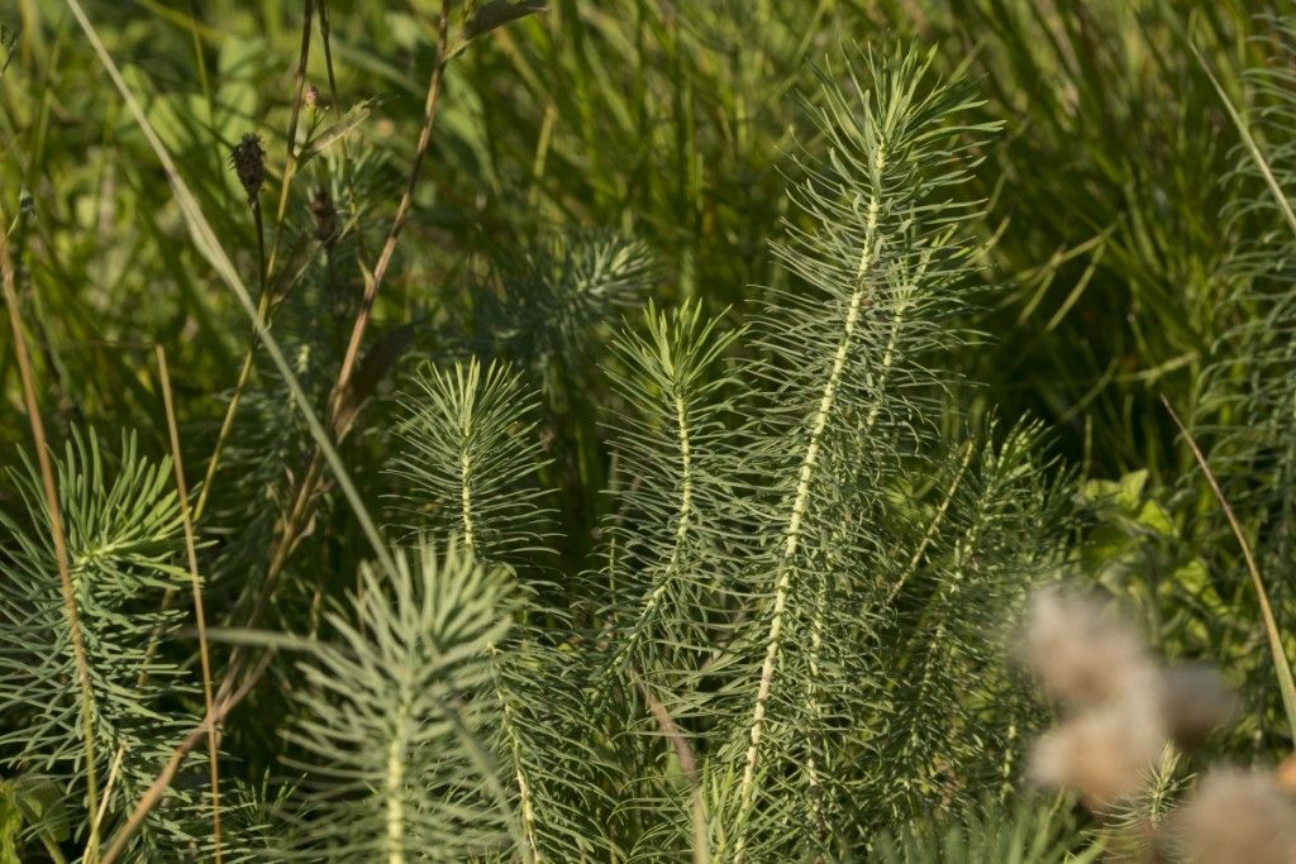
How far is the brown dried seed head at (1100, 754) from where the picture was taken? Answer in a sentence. Seen from the camera, the brown dried seed head at (1100, 754) lies at a depth of 36.1 cm.
